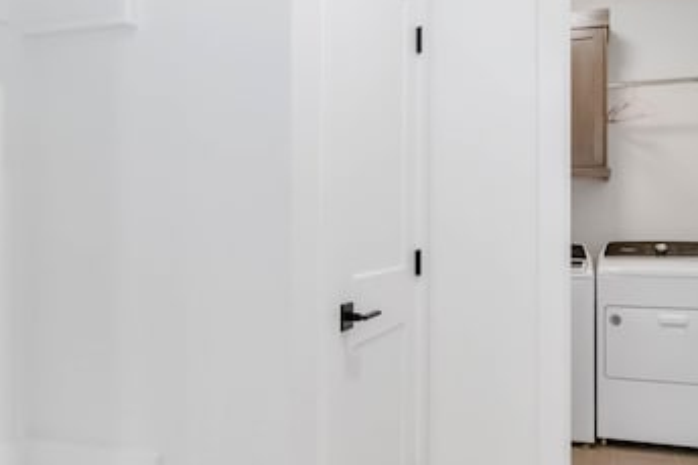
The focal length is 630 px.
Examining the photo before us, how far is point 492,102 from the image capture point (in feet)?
6.88

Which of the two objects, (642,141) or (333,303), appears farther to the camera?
(642,141)

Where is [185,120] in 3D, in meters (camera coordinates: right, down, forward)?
(-0.33, -0.23, 1.30)

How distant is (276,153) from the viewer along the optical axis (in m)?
1.22

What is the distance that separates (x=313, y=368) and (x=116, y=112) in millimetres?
677

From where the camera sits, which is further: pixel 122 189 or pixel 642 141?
pixel 642 141

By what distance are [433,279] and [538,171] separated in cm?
51

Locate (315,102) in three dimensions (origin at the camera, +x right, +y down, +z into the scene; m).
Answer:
(-0.07, -0.27, 1.32)

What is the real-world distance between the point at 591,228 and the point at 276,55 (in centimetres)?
303

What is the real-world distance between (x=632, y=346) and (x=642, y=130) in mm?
1371

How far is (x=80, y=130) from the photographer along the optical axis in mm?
1383

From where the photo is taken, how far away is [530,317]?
2036 mm

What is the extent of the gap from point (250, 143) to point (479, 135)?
108 centimetres

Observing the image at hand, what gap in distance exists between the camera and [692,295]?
290 cm

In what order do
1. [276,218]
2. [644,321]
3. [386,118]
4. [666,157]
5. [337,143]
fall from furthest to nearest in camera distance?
[666,157] → [644,321] → [386,118] → [337,143] → [276,218]

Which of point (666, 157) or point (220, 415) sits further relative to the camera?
point (666, 157)

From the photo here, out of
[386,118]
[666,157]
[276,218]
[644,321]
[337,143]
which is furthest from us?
[666,157]

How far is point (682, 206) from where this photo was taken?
356 centimetres

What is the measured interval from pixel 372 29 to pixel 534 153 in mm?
700

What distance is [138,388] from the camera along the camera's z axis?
132cm

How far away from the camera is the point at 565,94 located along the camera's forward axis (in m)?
2.02

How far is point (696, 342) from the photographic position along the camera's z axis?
288 cm

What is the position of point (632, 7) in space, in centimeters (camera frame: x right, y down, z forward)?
(169, -134, 368)
